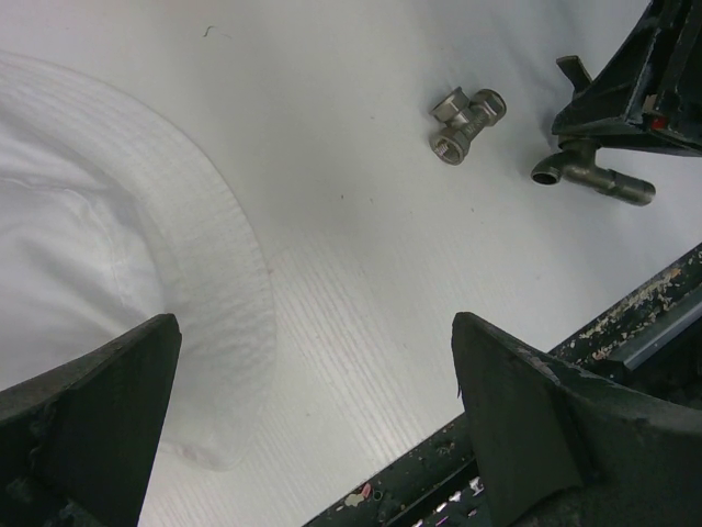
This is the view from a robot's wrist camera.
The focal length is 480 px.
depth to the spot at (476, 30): 36.3 cm
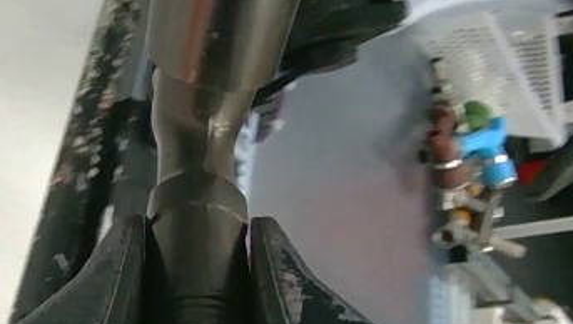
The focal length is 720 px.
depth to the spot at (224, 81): 13.9 cm
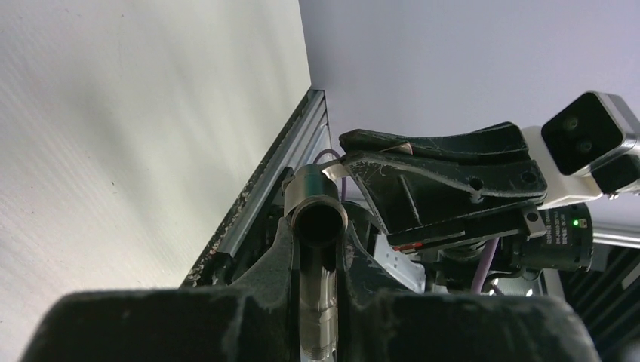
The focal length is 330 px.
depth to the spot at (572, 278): 368.7 cm
